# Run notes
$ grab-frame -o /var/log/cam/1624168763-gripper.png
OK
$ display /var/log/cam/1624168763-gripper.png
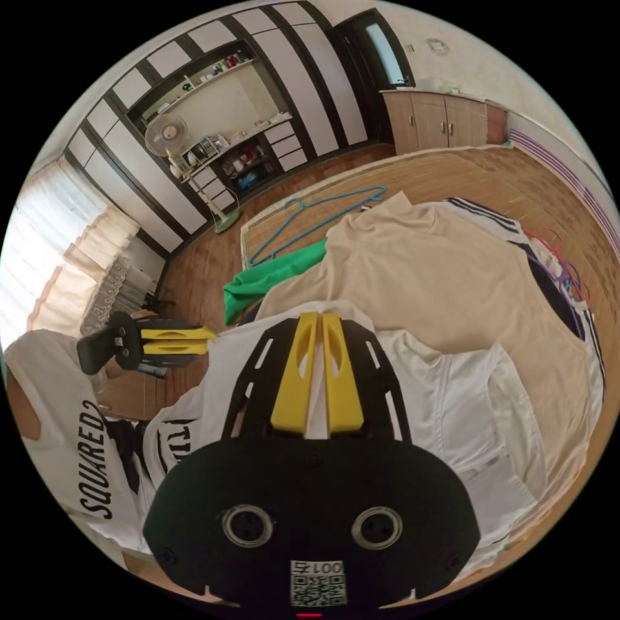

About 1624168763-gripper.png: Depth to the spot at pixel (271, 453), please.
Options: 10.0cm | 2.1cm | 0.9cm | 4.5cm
4.5cm
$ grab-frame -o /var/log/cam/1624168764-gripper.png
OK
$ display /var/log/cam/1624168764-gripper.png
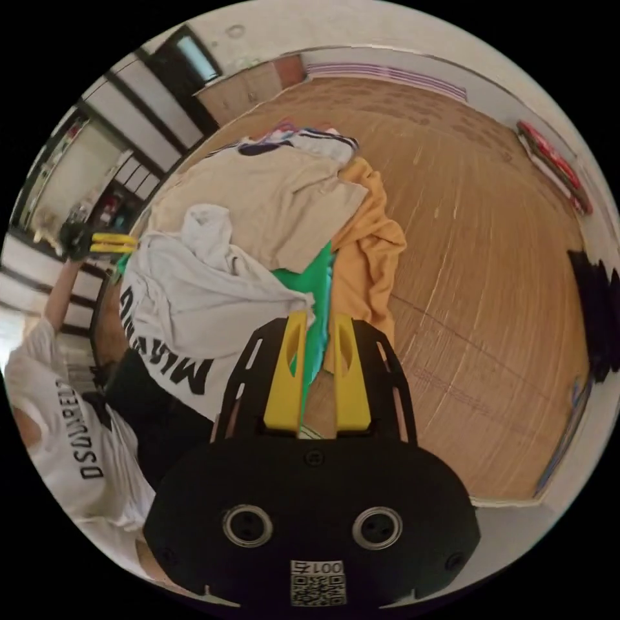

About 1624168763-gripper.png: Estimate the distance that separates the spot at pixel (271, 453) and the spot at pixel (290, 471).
0.8cm.
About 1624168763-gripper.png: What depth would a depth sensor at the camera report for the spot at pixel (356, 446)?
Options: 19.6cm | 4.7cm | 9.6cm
4.7cm
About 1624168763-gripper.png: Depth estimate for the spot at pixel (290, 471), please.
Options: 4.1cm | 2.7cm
4.1cm
